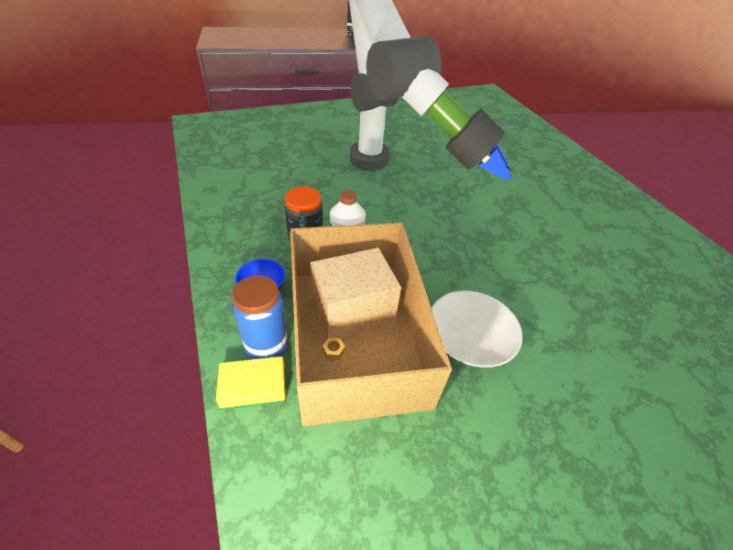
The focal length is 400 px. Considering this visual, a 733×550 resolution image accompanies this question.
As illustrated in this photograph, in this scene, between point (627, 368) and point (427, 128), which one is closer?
point (627, 368)

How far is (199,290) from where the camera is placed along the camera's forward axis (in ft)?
2.430

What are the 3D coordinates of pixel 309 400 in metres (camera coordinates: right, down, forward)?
(-0.075, 0.164, 0.522)

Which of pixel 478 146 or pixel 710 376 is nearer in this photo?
pixel 478 146

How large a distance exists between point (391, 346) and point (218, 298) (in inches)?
12.88

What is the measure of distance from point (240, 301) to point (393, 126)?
0.875 m

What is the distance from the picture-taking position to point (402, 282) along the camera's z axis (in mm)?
736

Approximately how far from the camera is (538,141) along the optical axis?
47.99 inches

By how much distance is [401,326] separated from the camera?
2.322 feet

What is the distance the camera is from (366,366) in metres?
0.650

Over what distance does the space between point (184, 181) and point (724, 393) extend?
1.156 metres

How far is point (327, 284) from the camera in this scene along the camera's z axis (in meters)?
0.638

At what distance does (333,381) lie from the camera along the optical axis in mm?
499

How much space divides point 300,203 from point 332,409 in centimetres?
39.4

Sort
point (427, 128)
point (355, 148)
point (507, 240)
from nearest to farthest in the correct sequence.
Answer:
point (507, 240), point (355, 148), point (427, 128)

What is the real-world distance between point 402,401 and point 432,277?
0.985 feet

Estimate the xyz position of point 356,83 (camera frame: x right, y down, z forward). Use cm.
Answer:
(-2.2, -44.2, 92.4)

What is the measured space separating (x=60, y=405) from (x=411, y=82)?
1.569 metres

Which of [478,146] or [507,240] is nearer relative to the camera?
[478,146]

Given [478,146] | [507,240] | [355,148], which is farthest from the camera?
[355,148]

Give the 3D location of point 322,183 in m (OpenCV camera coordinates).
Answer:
(-0.109, -0.228, 0.998)

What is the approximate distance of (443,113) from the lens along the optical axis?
62.8 cm

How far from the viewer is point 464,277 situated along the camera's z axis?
80.5cm
